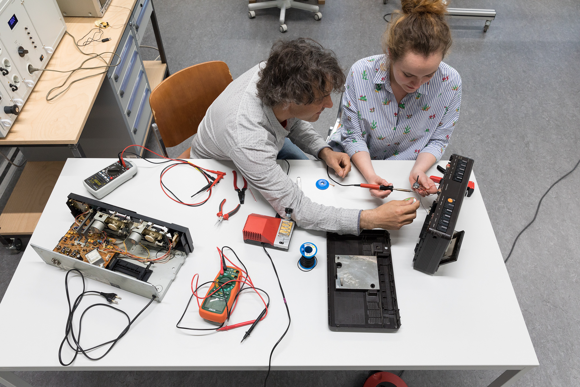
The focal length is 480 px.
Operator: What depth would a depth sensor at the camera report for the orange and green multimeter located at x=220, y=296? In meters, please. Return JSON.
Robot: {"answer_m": 1.36}
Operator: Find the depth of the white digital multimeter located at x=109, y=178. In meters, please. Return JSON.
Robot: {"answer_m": 1.64}
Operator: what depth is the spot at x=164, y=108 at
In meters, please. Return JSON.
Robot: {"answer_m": 1.88}
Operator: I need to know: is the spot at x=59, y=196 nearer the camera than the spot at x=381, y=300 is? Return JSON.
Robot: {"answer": false}
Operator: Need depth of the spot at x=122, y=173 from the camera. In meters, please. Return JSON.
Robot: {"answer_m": 1.65}
